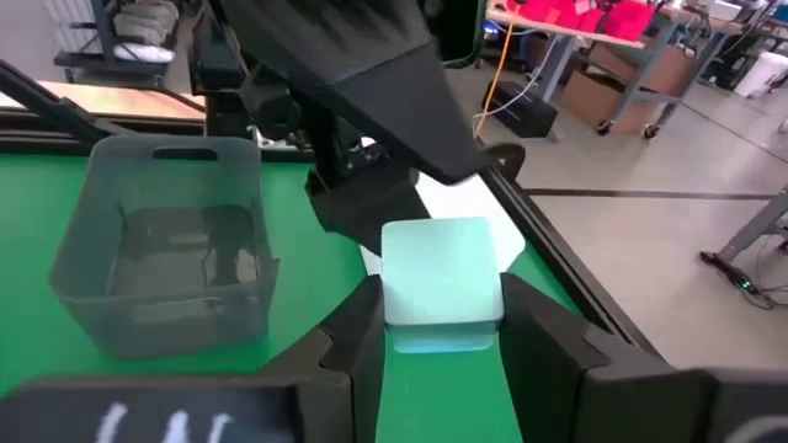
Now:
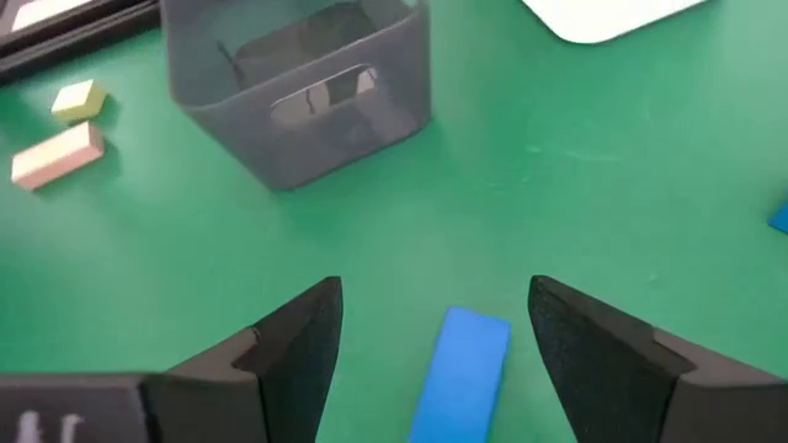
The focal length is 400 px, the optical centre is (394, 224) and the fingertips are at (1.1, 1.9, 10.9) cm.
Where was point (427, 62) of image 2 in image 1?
[270, 303]
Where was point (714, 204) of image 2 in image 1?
out of view
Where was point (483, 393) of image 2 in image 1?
out of view
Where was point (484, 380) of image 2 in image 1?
out of view
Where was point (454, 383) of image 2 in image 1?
out of view
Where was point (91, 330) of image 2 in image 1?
out of view
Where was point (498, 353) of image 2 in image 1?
out of view
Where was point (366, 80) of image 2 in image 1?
[217, 307]
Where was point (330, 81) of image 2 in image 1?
[188, 302]
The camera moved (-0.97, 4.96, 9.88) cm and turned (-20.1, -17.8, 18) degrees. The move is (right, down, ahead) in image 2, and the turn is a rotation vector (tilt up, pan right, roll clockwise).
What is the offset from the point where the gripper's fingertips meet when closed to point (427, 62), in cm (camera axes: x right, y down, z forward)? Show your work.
In image 1: (270, 303)
Lens distortion: small
With the camera's turn undone = (270, 303) rotated by (20.1, 17.8, -18) degrees = (405, 176)
Parallax in y = 176 − 62 = 114 px
Pixels from centre = 176 − 224 = -48 px
Depth = (focal length × move down − pixels from centre × move ahead) ÷ parallax = (400 × 4.96 − (-48) × 9.88) ÷ 114 = (1984 − (-474.24)) ÷ 114 = 2458.24 ÷ 114 = 21.6 cm
Right of the camera = (x − centre x) × depth ÷ focal length = (427 − 394) × 21.6 ÷ 400 = 1.8 cm
Down from the camera = (y − centre y) × depth ÷ focal length = (62 − 224) × 21.6 ÷ 400 = -8.7 cm
From the fingertips = (right, down, depth) − fingertips = (1.8, -8.7, 21.6) − (1.1, 1.9, 10.9) = (0.7, -10.6, 10.7) cm
Between the fingers? no
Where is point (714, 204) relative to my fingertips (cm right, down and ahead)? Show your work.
In image 1: out of view, so can't triangulate
Depth by eye ≈ 19.1 cm
Right of the camera ≈ 15.5 cm
Down from the camera ≈ -0.9 cm
From the fingertips = (right, down, depth) − fingertips = (15.5, -0.9, 19.1) − (1.1, 1.9, 10.9) = (14.4, -2.8, 8.2) cm
Between the fingers? no
